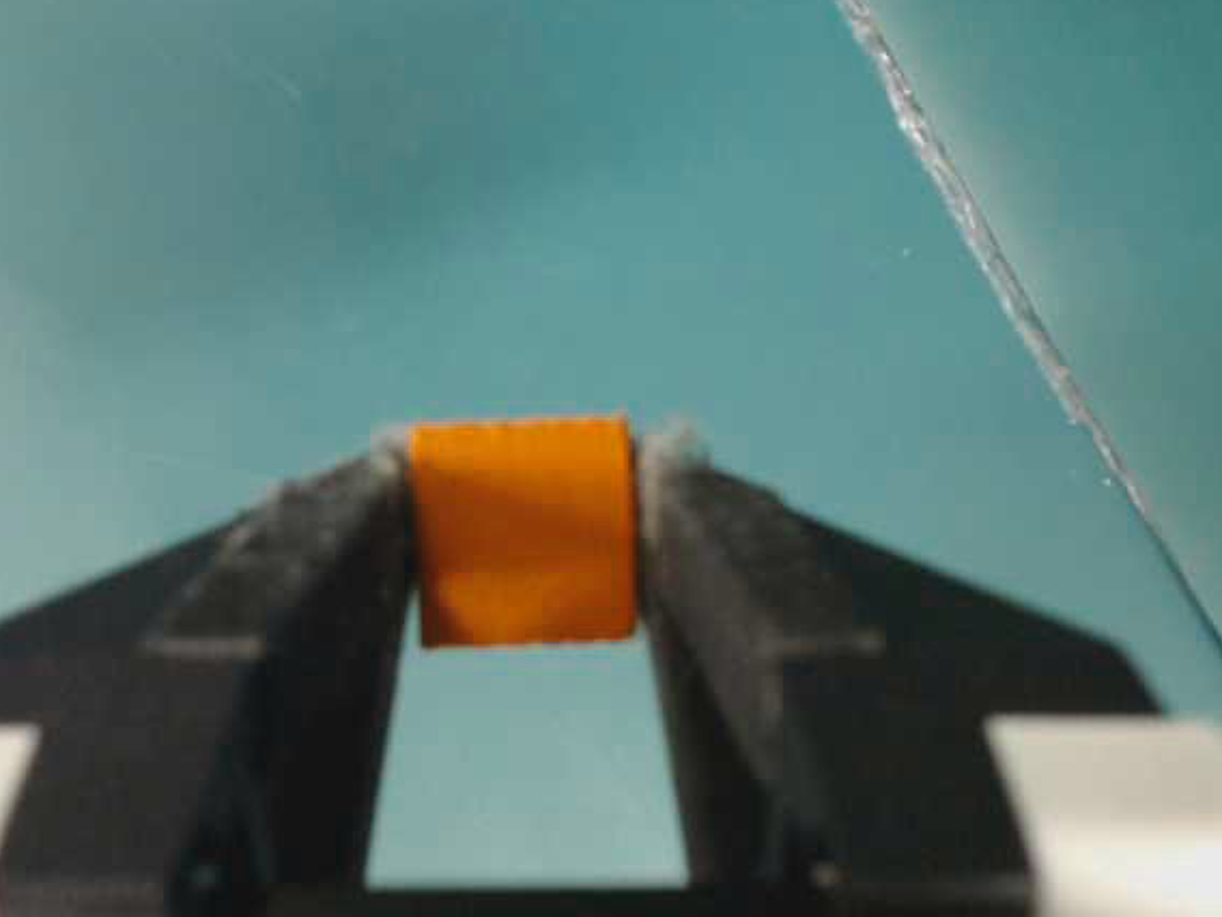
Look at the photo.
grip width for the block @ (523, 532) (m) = 0.022
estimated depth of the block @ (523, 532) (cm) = 14.2
